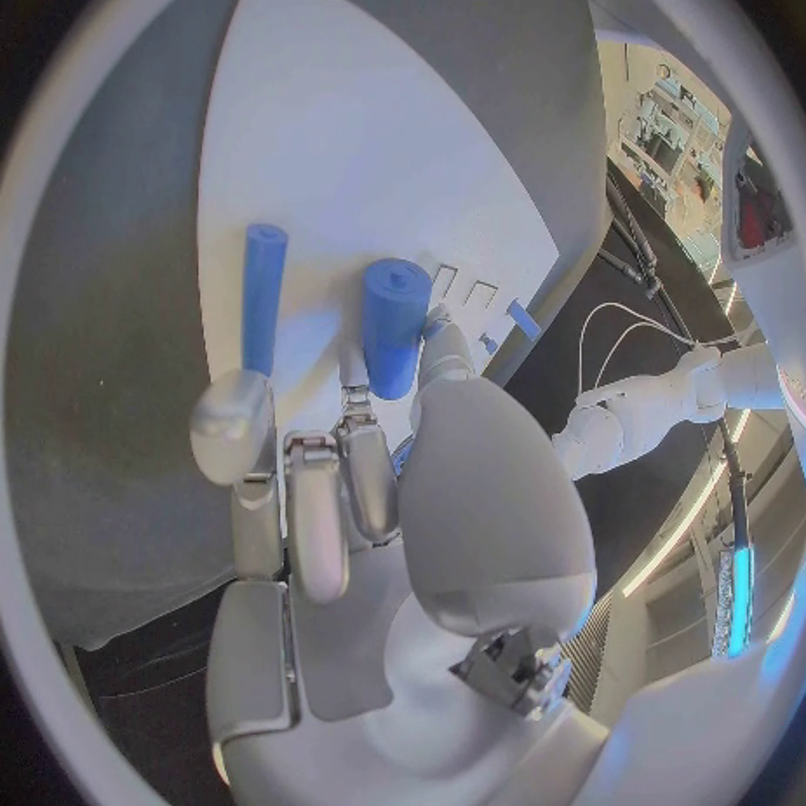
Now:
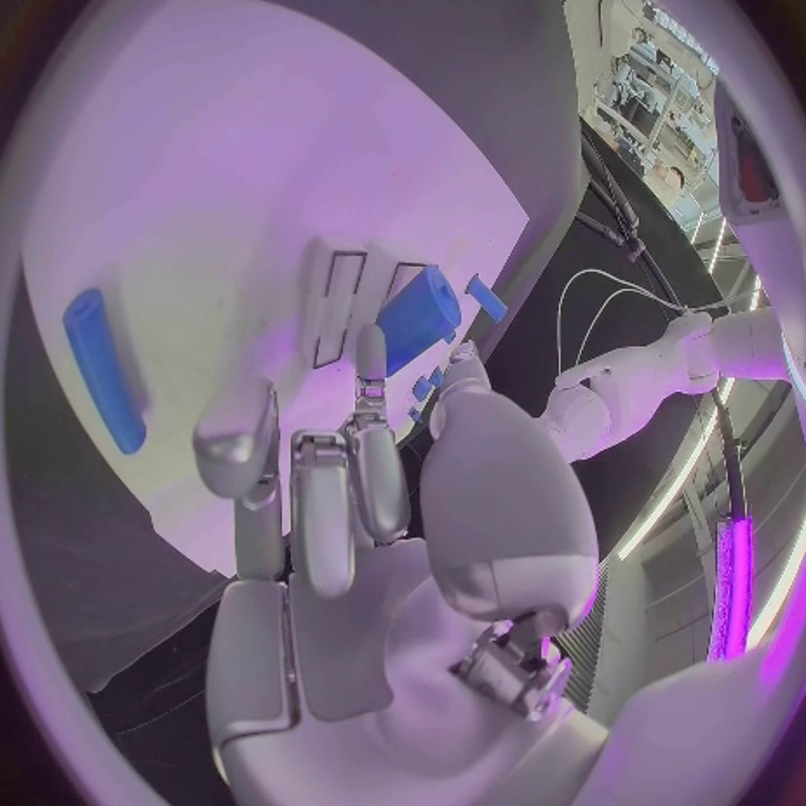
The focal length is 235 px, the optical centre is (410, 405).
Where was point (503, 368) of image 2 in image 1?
[525, 389]
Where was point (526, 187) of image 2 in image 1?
[560, 226]
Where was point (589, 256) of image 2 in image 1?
[610, 291]
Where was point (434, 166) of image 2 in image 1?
[500, 211]
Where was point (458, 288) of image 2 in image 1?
[501, 308]
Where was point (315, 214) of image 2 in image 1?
[427, 235]
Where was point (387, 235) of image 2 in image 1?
[464, 259]
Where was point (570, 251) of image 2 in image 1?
[593, 282]
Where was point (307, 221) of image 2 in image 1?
[421, 239]
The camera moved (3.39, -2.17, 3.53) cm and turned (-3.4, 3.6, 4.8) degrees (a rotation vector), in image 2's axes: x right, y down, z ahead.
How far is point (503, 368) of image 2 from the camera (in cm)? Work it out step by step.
Same point in image 1: (525, 389)
Lens distortion: too large to triangulate
Depth ~ 75.1 cm
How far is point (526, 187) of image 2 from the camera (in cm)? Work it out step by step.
Same point in image 1: (560, 226)
Lens distortion: too large to triangulate
Depth ~ 18.8 cm
